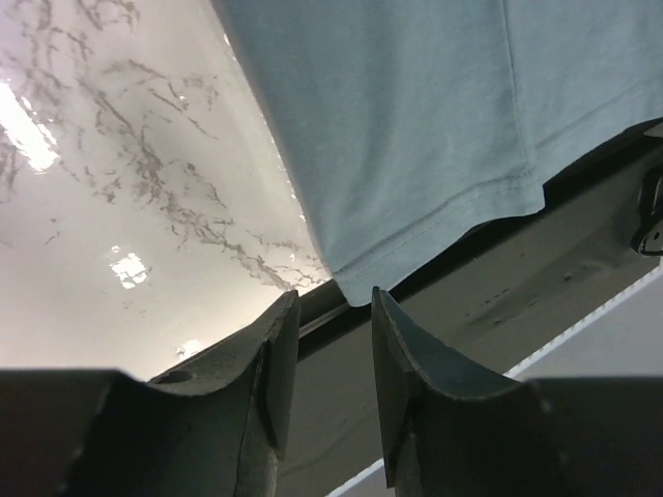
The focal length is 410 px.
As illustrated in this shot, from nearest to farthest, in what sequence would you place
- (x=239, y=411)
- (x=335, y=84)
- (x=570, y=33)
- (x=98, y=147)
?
(x=239, y=411)
(x=98, y=147)
(x=335, y=84)
(x=570, y=33)

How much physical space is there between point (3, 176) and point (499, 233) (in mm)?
225

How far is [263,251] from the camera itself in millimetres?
171

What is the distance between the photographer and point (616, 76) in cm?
21.9

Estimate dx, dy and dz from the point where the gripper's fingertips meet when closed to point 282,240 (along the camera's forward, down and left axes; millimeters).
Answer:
(23, -23, 22)

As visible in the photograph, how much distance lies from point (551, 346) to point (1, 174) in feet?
1.11

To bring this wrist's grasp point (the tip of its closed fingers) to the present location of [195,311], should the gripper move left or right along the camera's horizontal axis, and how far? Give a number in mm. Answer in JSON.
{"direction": "left", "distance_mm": 58}

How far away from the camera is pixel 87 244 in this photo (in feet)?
0.46

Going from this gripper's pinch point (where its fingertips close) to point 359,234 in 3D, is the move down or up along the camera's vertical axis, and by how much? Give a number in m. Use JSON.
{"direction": "up", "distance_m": 0.026}

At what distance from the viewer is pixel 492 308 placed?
0.26 metres

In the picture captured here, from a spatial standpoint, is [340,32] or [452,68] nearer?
[340,32]

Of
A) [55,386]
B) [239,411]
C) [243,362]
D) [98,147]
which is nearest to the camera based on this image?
[55,386]

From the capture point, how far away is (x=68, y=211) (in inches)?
5.22

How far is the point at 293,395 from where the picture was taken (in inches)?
8.33

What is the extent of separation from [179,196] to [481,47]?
14.0cm

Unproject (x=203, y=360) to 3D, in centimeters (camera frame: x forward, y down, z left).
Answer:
(8.4, 2.3, 2.8)

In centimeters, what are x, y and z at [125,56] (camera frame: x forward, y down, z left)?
(12.2, -5.9, 6.4)

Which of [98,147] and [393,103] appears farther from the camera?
[393,103]

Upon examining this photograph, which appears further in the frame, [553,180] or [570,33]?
[553,180]

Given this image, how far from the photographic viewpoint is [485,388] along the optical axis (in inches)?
2.63

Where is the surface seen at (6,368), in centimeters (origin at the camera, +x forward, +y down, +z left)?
(14.5, 4.3, 11.9)

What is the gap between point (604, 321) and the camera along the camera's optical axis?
330 mm

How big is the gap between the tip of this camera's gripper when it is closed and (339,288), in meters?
0.05

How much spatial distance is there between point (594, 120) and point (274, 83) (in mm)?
187

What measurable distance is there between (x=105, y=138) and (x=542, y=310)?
27.4 centimetres

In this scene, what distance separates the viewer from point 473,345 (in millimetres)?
262

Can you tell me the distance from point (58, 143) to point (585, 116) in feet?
0.81
